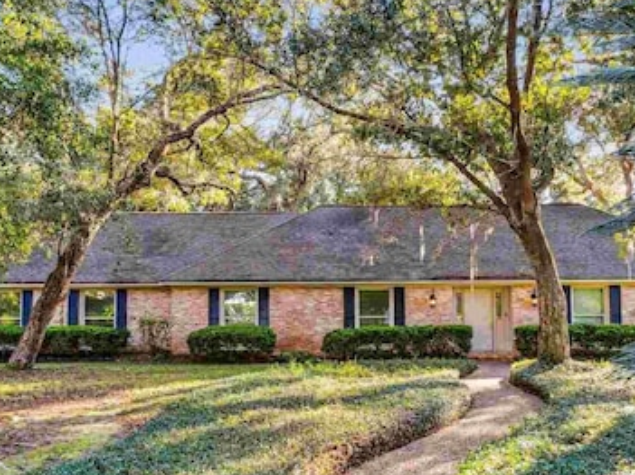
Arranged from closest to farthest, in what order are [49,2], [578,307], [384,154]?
[49,2]
[384,154]
[578,307]

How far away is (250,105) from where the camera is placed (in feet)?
55.0

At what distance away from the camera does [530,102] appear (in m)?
11.8

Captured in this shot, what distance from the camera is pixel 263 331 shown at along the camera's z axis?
17159 mm

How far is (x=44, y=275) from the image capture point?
763 inches

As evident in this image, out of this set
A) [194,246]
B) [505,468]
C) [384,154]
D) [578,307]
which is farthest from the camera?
[194,246]

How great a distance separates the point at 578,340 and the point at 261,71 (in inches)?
443

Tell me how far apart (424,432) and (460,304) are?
10645mm

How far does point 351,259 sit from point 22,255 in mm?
9677

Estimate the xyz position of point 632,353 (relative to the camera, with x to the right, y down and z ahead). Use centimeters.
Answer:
(158, 58, 286)

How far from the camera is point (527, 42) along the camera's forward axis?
11.8 meters

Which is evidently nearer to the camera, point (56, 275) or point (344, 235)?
point (56, 275)

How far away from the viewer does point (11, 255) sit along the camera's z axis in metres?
11.4

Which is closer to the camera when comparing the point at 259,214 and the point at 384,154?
the point at 384,154

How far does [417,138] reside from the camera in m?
11.3

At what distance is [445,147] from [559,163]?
2772 millimetres

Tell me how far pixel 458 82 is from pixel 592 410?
21.9ft

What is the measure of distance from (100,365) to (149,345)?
2.07 m

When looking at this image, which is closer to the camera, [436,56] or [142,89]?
[436,56]

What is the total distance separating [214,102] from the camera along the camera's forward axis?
14243 mm

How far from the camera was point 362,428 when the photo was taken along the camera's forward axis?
7.19 m

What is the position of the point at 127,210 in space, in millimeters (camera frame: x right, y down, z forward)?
(-5626, -776, 18171)

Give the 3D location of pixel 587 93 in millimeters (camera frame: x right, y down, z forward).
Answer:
(5559, -2964, 12122)
